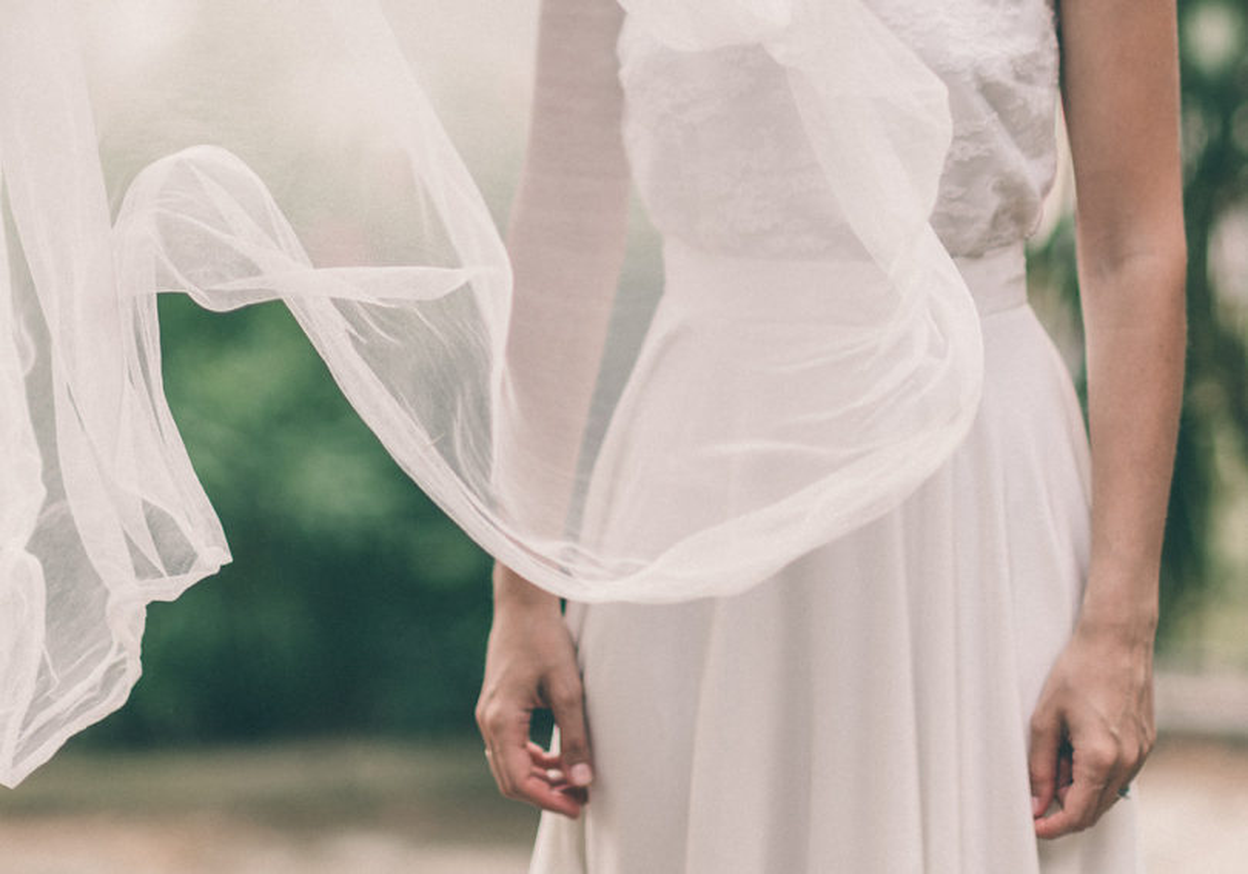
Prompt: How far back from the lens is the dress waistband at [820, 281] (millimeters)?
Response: 1395

